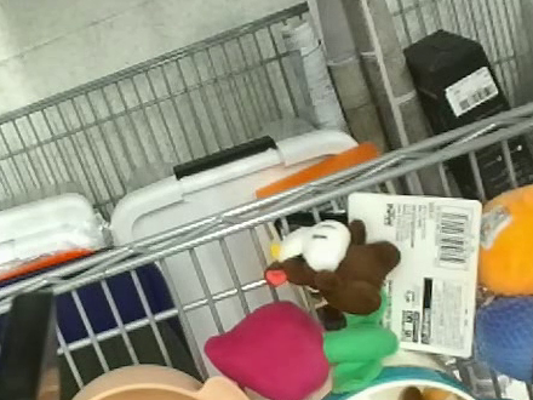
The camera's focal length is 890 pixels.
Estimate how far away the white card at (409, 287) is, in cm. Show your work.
True size ~ 9.8 cm
Edges: (406, 348), (415, 196)
Size in the image = sqrt((415 - 406)**2 + (348 - 196)**2) = 152 px
Depth = focal length * true size / size in the image = 890 * 9.8 / 152 = 57.4 cm
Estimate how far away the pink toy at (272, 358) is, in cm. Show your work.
True size ~ 6.4 cm
Edges: (235, 382), (321, 328)
Size in the image = sqrt((321 - 235)**2 + (382 - 328)**2) = 102 px
Depth = focal length * true size / size in the image = 890 * 6.4 / 102 = 55.8 cm
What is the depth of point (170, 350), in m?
0.96
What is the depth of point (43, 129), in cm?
124.4
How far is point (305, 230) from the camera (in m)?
0.55
